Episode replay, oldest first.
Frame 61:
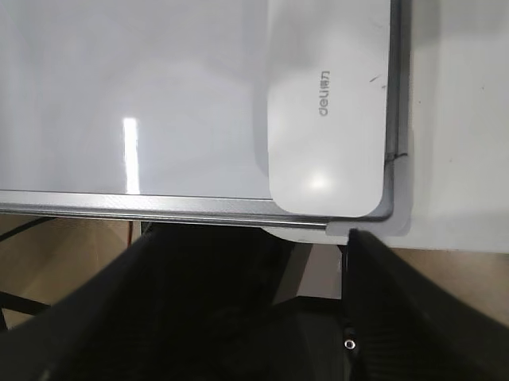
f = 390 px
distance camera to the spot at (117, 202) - 27.6 cm
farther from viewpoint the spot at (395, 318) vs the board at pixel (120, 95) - the board at pixel (120, 95)
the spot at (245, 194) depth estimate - 25.4 cm
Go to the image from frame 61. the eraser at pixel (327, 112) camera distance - 20.1 cm
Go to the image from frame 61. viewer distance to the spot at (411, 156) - 23.1 cm
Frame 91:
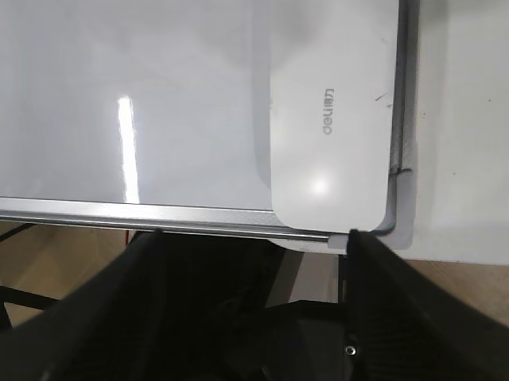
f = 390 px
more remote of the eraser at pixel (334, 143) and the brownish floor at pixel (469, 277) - the brownish floor
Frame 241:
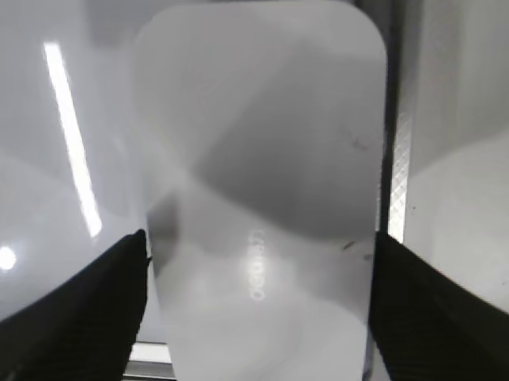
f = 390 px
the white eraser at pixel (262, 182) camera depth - 9.7 cm
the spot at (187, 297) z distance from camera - 11.3 cm
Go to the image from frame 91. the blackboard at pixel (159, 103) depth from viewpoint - 25.4 cm
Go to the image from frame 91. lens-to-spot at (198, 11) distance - 23.5 cm
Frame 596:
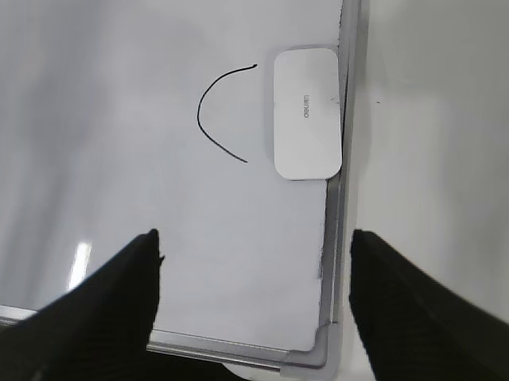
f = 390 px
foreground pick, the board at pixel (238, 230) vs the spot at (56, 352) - the spot at (56, 352)
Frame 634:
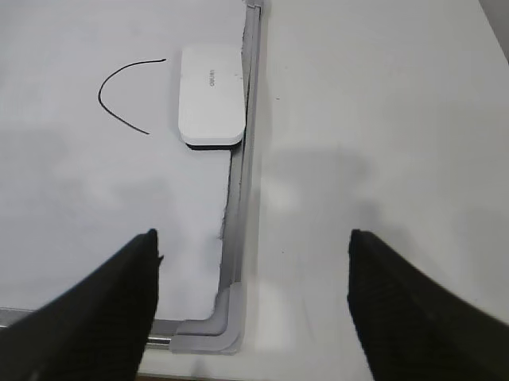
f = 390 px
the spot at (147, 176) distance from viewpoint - 34.7 cm
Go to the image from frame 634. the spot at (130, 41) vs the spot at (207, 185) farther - the spot at (130, 41)
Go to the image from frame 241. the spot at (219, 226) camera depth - 10.3 cm
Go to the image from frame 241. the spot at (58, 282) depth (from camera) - 16.2 cm
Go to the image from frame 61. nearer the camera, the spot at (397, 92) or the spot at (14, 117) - the spot at (397, 92)
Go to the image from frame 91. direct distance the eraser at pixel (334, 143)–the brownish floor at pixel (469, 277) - 94.7 cm
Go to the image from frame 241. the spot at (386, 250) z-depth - 10.3 cm
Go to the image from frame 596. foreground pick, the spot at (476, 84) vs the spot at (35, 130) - the spot at (476, 84)
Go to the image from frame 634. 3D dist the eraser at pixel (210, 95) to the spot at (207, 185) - 9.0 cm
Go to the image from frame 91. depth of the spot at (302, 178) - 20.8 cm
